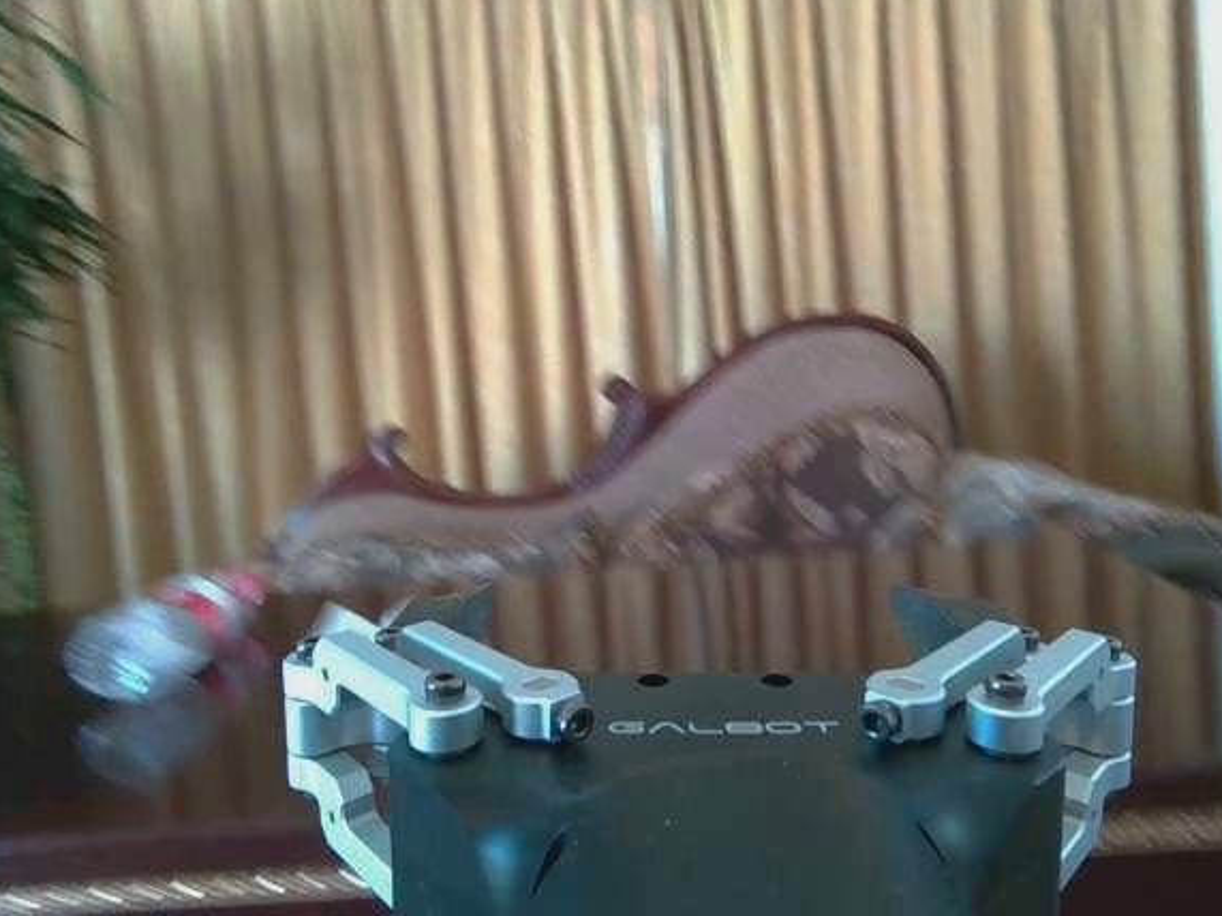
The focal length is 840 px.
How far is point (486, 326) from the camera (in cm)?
255.9
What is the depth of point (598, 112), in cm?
251.3
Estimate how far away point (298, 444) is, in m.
2.623
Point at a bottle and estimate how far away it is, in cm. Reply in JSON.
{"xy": [133, 653], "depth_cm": 58.3}
